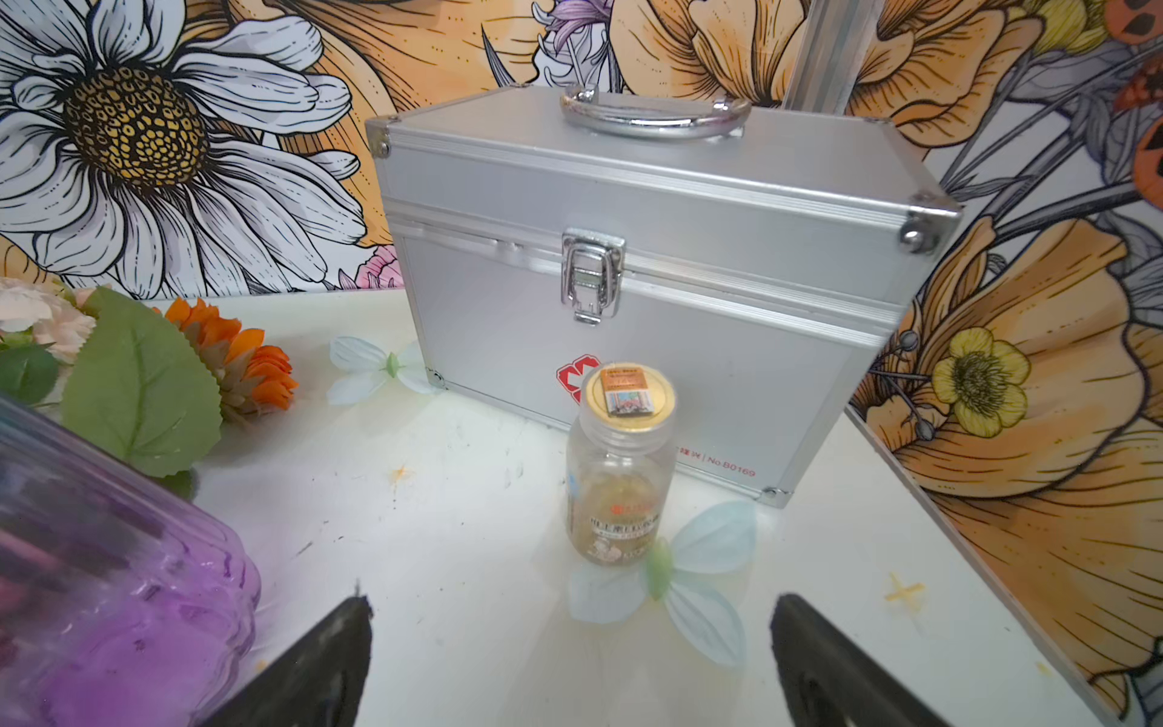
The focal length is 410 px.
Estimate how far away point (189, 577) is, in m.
0.151
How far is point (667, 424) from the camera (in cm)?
15.5
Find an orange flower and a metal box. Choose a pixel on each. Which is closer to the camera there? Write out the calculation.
Orange flower: at (248, 367), depth ≈ 25.1 cm
Metal box: at (736, 258), depth ≈ 16.8 cm
Depths: 16.8 < 25.1
Closer: metal box
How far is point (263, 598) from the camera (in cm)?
19.4
